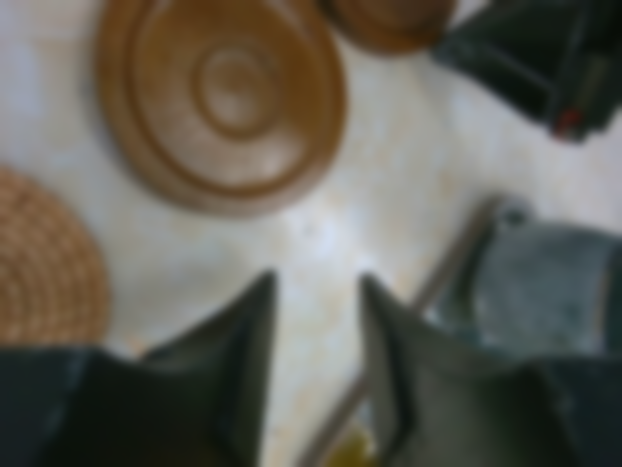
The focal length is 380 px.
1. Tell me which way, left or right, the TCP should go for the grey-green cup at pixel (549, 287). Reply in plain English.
I'm going with right.
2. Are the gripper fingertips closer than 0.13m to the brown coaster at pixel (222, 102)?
yes
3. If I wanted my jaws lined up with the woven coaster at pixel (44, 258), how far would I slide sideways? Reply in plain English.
Close to 0.098m left.
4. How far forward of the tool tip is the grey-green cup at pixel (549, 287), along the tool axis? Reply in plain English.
Around 0.033m forward.
